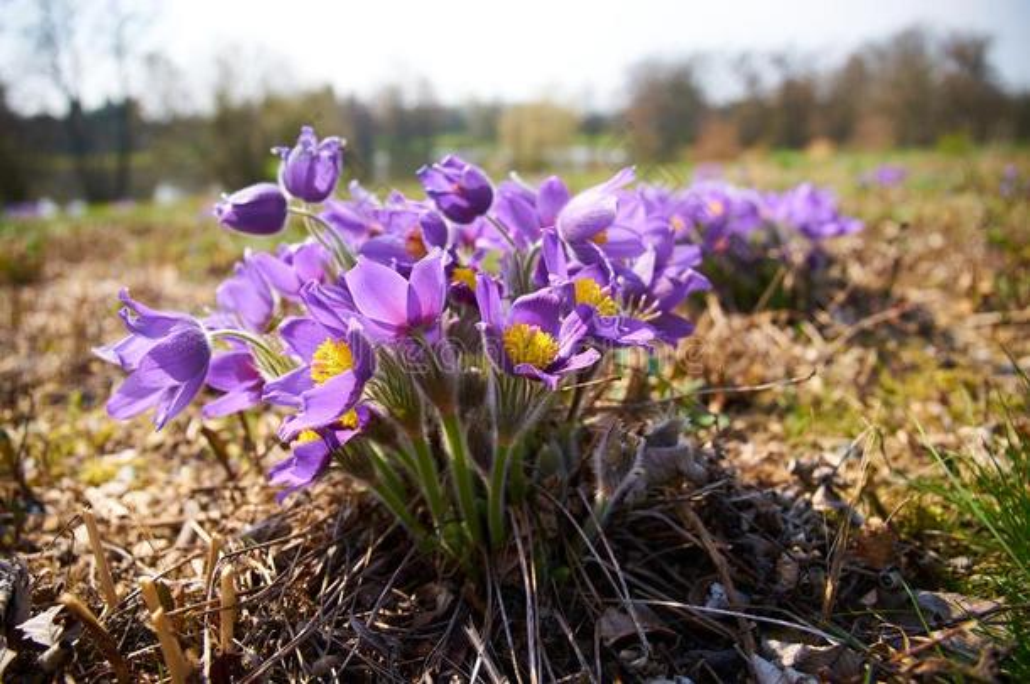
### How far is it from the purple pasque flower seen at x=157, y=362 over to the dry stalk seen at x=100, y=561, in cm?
9.2 cm

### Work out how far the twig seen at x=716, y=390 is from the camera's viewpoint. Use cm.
38.5 cm

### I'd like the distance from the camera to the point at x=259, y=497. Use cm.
46.4 cm

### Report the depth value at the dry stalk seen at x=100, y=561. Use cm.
35.2 cm

